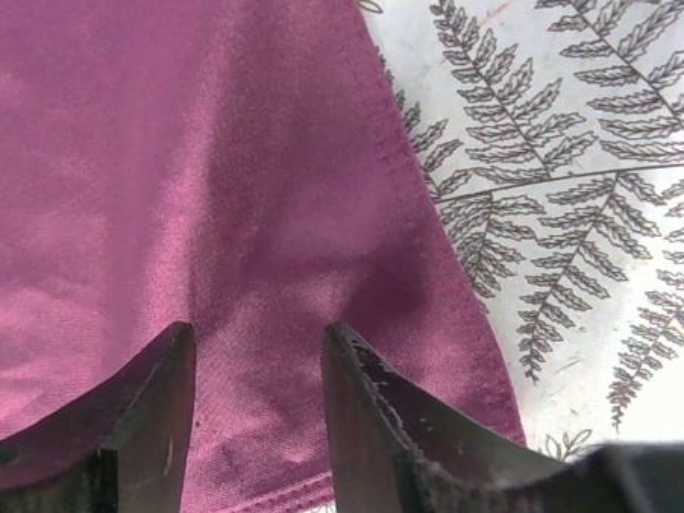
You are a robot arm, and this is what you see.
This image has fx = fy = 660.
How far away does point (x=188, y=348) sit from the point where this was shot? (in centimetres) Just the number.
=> 13.3
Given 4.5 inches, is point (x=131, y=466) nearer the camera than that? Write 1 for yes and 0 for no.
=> 1
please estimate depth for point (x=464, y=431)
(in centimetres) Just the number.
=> 8.7
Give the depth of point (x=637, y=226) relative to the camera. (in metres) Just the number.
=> 0.132
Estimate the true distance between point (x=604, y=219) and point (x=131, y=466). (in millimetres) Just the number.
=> 100
